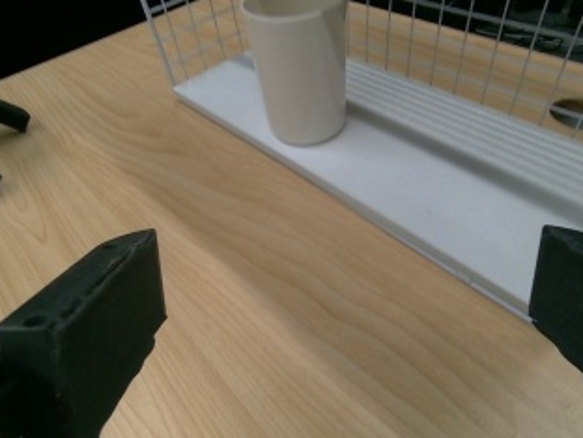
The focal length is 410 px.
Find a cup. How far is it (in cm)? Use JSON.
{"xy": [299, 64], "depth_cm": 26.9}
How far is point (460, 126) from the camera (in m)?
0.33
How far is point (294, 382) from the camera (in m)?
0.22
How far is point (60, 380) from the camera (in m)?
0.06
